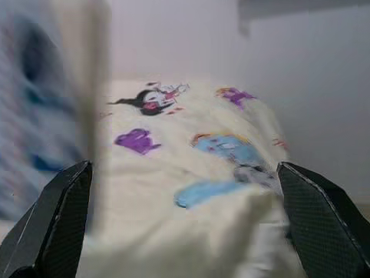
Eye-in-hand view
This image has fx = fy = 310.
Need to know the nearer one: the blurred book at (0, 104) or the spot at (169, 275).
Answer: the blurred book at (0, 104)
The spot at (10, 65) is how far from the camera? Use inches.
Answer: 7.0 inches
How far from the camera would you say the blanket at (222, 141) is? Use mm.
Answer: 719 millimetres
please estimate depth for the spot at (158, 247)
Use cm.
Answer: 34.4 centimetres
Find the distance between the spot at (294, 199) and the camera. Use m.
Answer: 0.107 metres
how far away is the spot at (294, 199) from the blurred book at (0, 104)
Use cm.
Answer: 17.6 centimetres
